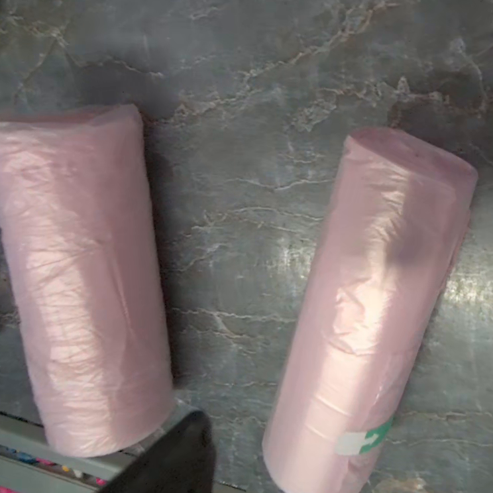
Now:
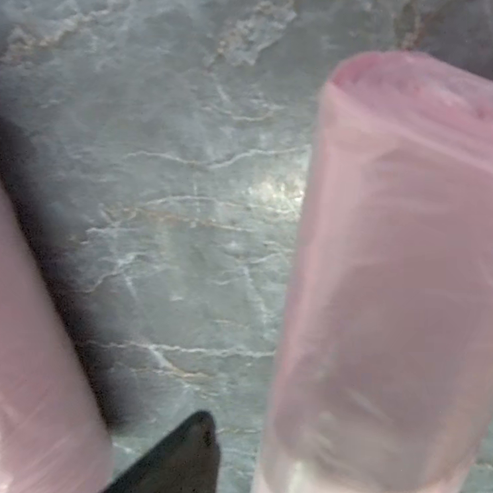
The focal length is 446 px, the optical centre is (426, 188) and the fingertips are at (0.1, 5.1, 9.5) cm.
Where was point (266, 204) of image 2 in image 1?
[306, 214]
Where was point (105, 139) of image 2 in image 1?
[217, 170]
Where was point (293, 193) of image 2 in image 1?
[323, 207]
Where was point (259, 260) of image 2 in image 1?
[296, 250]
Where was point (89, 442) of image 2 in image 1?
[164, 375]
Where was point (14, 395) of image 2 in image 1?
[135, 323]
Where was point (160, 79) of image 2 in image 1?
[256, 136]
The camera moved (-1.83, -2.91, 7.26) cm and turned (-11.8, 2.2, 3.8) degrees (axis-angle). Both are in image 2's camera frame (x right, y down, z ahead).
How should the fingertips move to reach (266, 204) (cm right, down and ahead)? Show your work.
Same point in image 1: (306, 214)
Lens distortion: small
With the camera's turn undone = (306, 214) rotated by (11.8, -2.2, -3.8) degrees = (285, 130)
Shift in y = 130 − 204 = -74 px
Pixels from centre = 130 − 188 = -58 px
Depth = (focal length × move down − pixels from centre × move ahead) ÷ shift = (446 × (-2.91) − (-58) × 7.26) ÷ (-74) = (-1297.86 − (-421.08)) ÷ (-74) = -876.78 ÷ (-74) = 11.8 cm
Right of the camera = (x − centre x) × depth ÷ focal length = (266 − 426) × 11.8 ÷ 446 = -4.2 cm
Down from the camera = (y − centre y) × depth ÷ focal length = (204 − 188) × 11.8 ÷ 446 = 0.4 cm
From the fingertips = (right, down, depth) − fingertips = (-4.2, 0.4, 11.8) − (0.1, 5.1, 9.5) = (-4.3, -4.7, 2.3) cm
Is that point where the fingertips would close? no
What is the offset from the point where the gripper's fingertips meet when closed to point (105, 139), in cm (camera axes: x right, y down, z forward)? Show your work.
Same point in image 1: (217, 170)
Lens distortion: small
With the camera's turn undone = (217, 170) rotated by (11.8, -2.2, -3.8) degrees = (186, 90)
Shift in x = 186 − 105 = 81 px
Pixels from centre = 186 − 426 = -240 px
Depth = (focal length × move right − pixels from centre × move ahead) ÷ shift = (446 × (-1.83) − (-240) × 7.26) ÷ 81 = (-816.18 − (-1742.4)) ÷ 81 = 926.22 ÷ 81 = 11.4 cm
Right of the camera = (x − centre x) × depth ÷ focal length = (105 − 426) × 11.4 ÷ 446 = -8.2 cm
Down from the camera = (y − centre y) × depth ÷ focal length = (139 − 188) × 11.4 ÷ 446 = -1.3 cm
From the fingertips = (right, down, depth) − fingertips = (-8.2, -1.3, 11.4) − (0.1, 5.1, 9.5) = (-8.3, -6.4, 1.9) cm
Is that point where the fingertips would close? no
